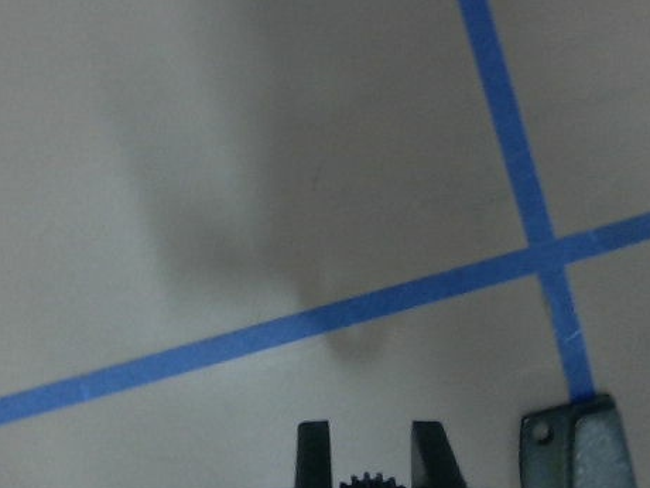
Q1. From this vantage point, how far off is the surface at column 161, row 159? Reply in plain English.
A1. Somewhere near 22.2 centimeters.

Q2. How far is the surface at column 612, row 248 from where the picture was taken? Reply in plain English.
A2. I'd estimate 23.6 centimeters.

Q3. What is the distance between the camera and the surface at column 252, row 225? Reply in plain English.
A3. The depth is 22.7 centimeters.

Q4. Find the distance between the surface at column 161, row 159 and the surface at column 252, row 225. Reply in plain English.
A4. Best guess: 3.8 centimeters.

